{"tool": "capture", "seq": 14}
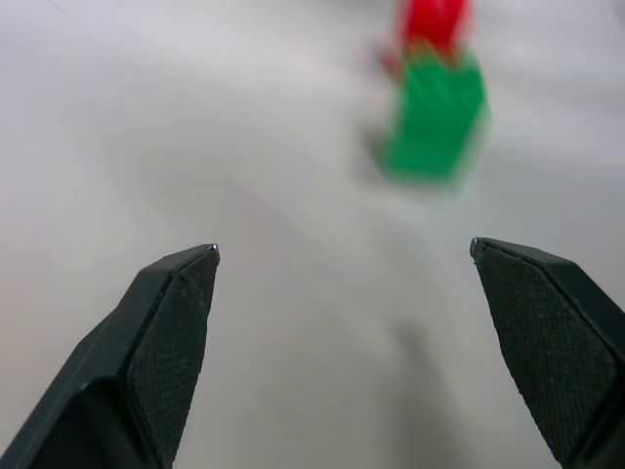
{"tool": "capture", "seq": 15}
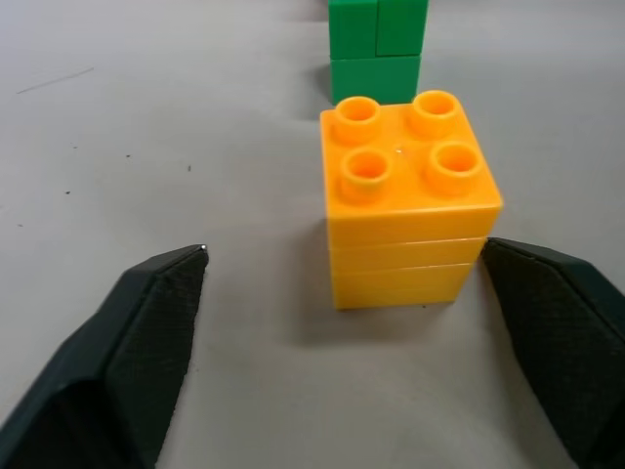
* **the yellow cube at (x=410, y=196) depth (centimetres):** 6.9
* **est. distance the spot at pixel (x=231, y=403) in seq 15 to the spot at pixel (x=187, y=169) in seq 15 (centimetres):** 7.8
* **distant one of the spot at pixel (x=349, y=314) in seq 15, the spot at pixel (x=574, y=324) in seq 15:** spot at pixel (x=349, y=314) in seq 15
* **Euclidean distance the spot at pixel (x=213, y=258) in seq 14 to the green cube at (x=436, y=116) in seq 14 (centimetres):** 10.4
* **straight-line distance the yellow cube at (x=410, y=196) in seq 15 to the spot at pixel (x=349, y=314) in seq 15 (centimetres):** 3.7
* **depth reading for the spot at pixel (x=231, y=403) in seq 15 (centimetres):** 8.3
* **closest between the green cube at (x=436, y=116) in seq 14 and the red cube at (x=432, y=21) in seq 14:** green cube
